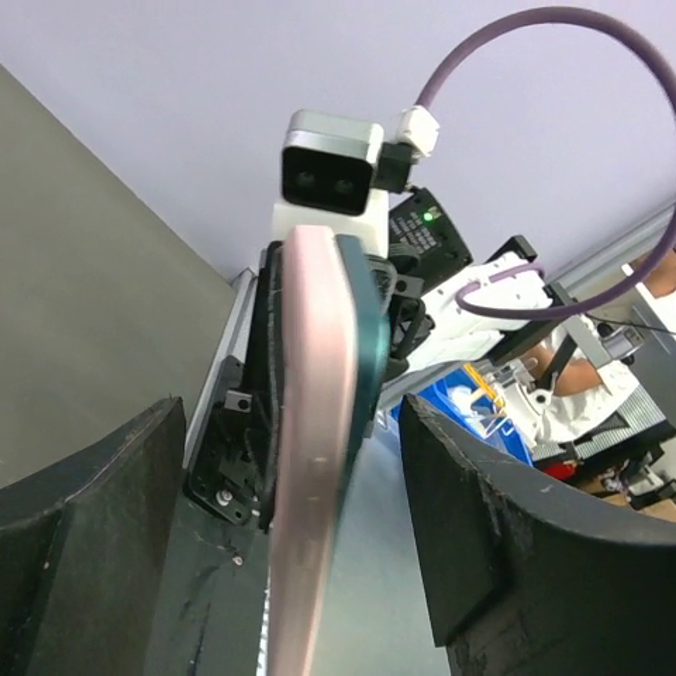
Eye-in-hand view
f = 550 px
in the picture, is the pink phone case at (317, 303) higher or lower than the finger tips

higher

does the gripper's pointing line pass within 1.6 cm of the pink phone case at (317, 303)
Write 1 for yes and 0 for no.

0

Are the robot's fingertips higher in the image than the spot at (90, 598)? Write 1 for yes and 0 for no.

1

